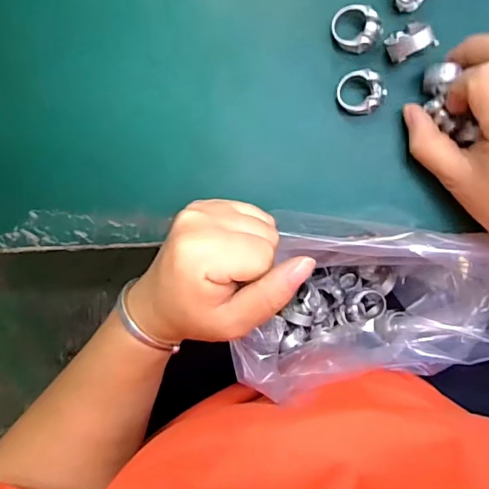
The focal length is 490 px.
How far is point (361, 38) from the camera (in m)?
0.297
